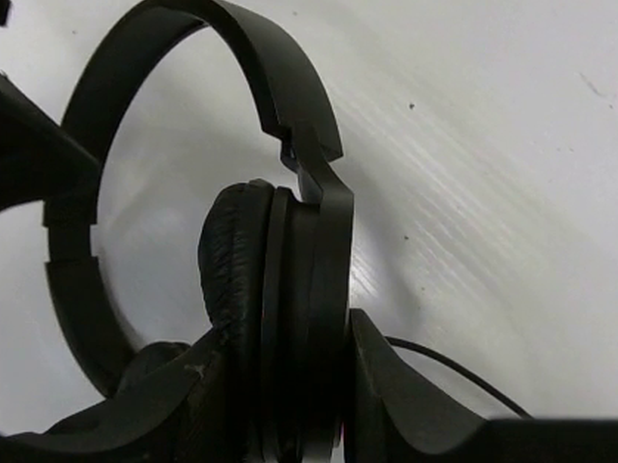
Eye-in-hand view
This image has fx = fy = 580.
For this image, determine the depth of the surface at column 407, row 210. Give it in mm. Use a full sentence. From where the picture was taken, the surface at column 407, row 210 is about 252 mm away.
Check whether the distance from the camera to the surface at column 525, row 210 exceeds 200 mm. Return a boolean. True
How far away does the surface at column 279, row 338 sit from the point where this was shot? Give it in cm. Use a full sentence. The range from the camera to the surface at column 279, row 338 is 12.8 cm.
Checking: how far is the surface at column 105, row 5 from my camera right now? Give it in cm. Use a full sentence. The camera is separated from the surface at column 105, row 5 by 31.7 cm.
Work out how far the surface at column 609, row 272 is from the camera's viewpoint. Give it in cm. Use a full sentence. The surface at column 609, row 272 sits 22.8 cm from the camera.
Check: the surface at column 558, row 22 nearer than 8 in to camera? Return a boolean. False
